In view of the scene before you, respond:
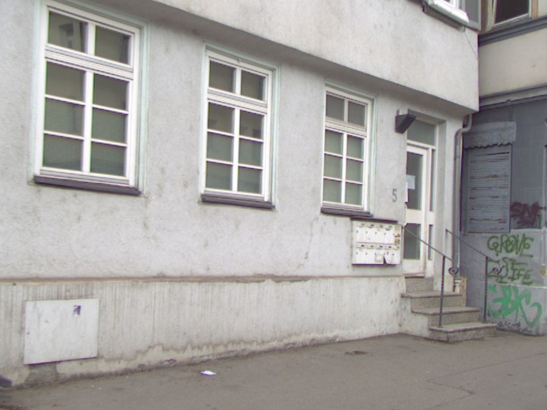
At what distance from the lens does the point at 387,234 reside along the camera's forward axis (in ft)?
29.9

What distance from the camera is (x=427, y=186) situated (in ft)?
34.2

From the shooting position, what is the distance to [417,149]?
1024 centimetres

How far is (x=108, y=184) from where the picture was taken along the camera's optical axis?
5.94m

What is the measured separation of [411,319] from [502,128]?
3.90m

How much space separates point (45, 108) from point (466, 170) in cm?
833

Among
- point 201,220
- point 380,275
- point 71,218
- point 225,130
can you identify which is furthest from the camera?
point 380,275

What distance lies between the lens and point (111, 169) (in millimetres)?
6038

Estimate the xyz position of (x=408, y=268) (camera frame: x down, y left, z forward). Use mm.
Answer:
(981, -2149, 10017)

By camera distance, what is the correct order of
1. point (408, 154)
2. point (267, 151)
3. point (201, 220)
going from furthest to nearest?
point (408, 154), point (267, 151), point (201, 220)

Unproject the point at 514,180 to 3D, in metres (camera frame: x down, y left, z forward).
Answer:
(-0.39, -4.11, 10.95)

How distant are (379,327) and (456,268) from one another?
232cm

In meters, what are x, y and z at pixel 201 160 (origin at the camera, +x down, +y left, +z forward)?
(-0.47, 0.81, 6.77)

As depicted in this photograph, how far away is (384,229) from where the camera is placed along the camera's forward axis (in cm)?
908

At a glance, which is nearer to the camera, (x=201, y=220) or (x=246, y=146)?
(x=201, y=220)

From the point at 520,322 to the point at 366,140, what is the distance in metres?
4.72

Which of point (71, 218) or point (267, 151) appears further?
point (267, 151)

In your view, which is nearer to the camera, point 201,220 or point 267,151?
point 201,220

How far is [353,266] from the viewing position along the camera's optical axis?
340 inches

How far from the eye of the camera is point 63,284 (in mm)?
5351

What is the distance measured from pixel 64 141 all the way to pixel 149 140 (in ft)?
2.91

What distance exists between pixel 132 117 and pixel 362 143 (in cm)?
403

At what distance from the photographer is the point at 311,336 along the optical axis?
787 cm
